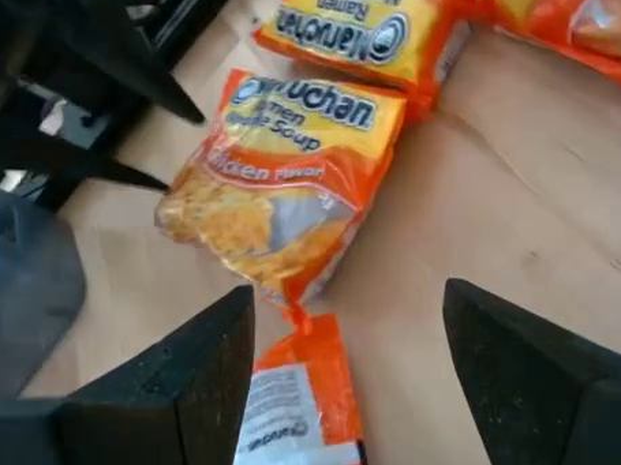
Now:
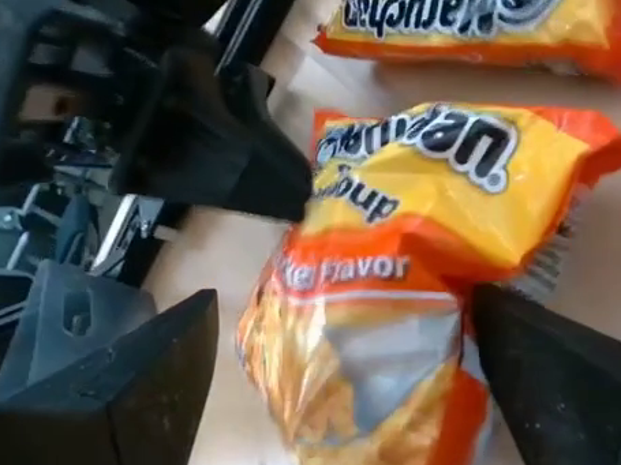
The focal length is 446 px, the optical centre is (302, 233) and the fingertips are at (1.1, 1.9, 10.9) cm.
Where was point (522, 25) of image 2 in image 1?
[380, 61]
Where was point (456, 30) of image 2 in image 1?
[346, 54]
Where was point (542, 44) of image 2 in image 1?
[387, 74]
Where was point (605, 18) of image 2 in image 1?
[418, 69]
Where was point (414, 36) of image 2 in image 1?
[322, 50]
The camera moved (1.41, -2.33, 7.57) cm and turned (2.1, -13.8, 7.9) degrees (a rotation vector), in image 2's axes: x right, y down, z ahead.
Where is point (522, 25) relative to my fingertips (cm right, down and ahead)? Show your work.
Same point in image 1: (380, 61)
Lens distortion: small
Without the rotation = (380, 61) rotated by (-2.1, 13.8, -7.9) degrees = (470, 51)
Parallax in x = 470 - 522 = -52 px
Pixels from centre = 470 - 302 = 168 px
Depth = (focal length × move right - pixels from centre × move ahead) / parallax = (446 × 1.41 - 168 × 7.57) / (-52) = (628.86 - 1271.76) / (-52) = -642.9 / (-52) = 12.4 cm
Right of the camera = (x - centre x) × depth / focal length = (522 - 302) × 12.4 / 446 = 6.1 cm
Down from the camera = (y - centre y) × depth / focal length = (25 - 233) × 12.4 / 446 = -5.8 cm
Offset = (right, down, depth) - fingertips = (6.1, -5.8, 12.4) - (1.1, 1.9, 10.9) = (5.0, -7.7, 1.5) cm
Would the fingertips close on that exact spot? no
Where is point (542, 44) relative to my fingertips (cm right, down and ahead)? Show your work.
Same point in image 1: (387, 74)
Lens distortion: small
Without the rotation = (387, 74) rotated by (-2.1, 13.8, -7.9) degrees = (480, 63)
Parallax in x = 480 - 542 = -62 px
Pixels from centre = 480 - 302 = 178 px
Depth = (focal length × move right - pixels from centre × move ahead) / parallax = (446 × 1.41 - 178 × 7.57) / (-62) = (628.86 - 1347.46) / (-62) = -718.6 / (-62) = 11.6 cm
Right of the camera = (x - centre x) × depth / focal length = (542 - 302) × 11.6 / 446 = 6.2 cm
Down from the camera = (y - centre y) × depth / focal length = (44 - 233) × 11.6 / 446 = -4.9 cm
Offset = (right, down, depth) - fingertips = (6.2, -4.9, 11.6) - (1.1, 1.9, 10.9) = (5.1, -6.8, 0.7) cm
Would the fingertips close on that exact spot? no
